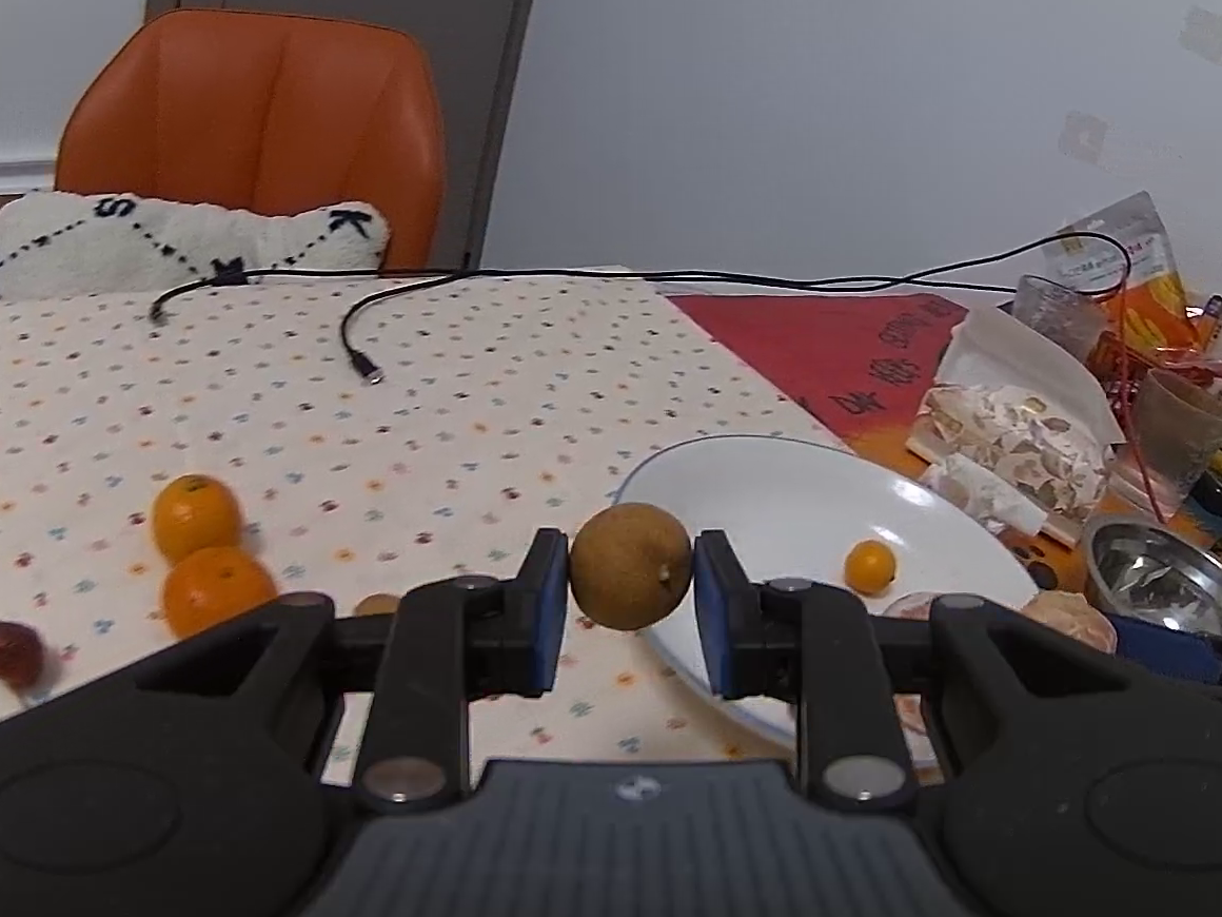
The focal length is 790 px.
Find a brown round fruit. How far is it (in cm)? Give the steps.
Location: (628, 580)
Edges: (629, 503), (629, 629)
Span in pixels = 629 - 503 = 126 px
Real span ≈ 2.5 cm
Depth = focal length × real span / span in pixels = 790 × 2.5 / 126 = 15.7 cm
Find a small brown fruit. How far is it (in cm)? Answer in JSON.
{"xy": [7, 646], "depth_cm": 18.5}
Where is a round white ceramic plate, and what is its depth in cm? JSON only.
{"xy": [791, 504], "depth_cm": 39.2}
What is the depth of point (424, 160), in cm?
82.4
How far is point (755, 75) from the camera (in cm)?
120.6
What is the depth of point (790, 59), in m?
1.15
